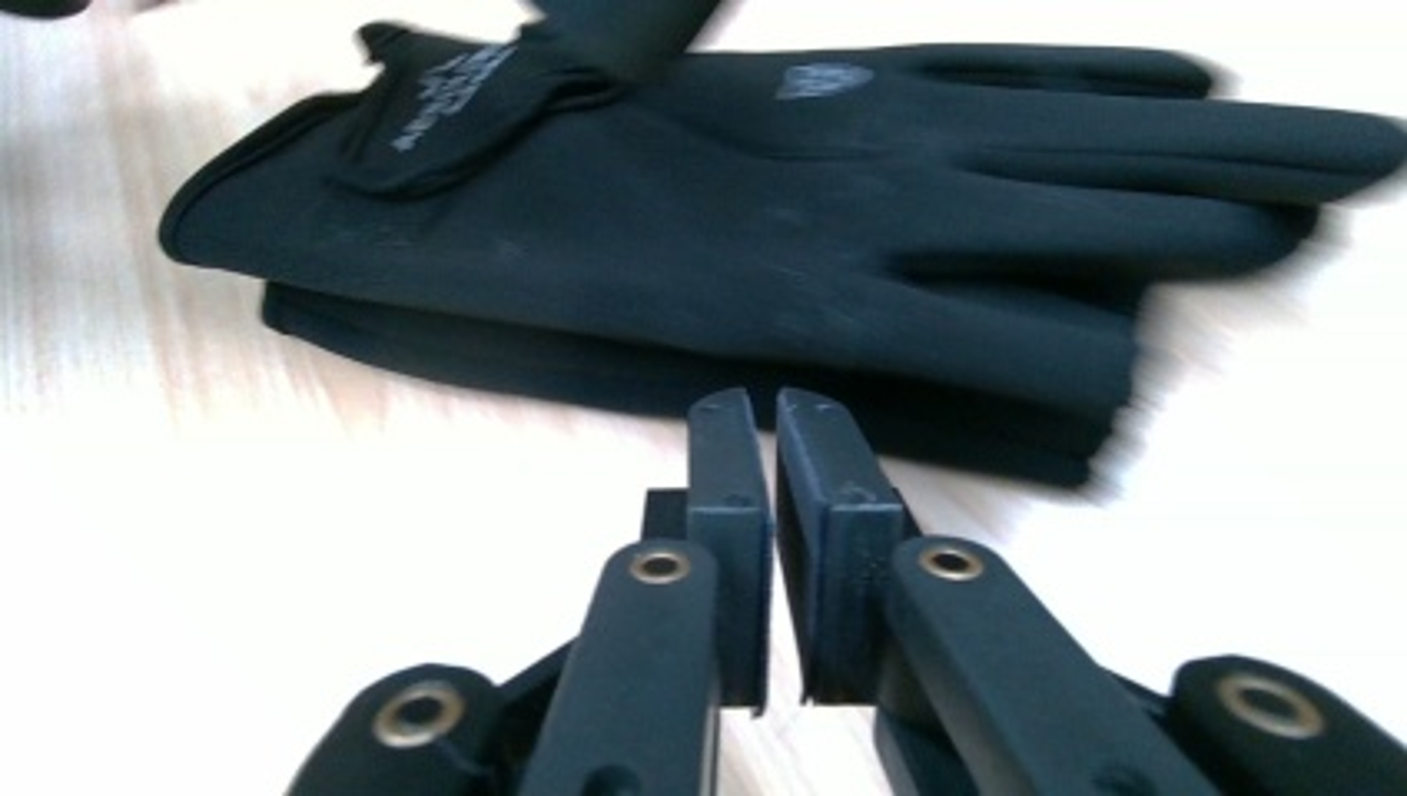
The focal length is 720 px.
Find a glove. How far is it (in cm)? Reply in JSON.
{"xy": [897, 217], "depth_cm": 12.7}
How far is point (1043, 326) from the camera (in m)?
0.112
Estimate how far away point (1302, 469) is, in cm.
12.9
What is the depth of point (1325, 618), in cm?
11.7
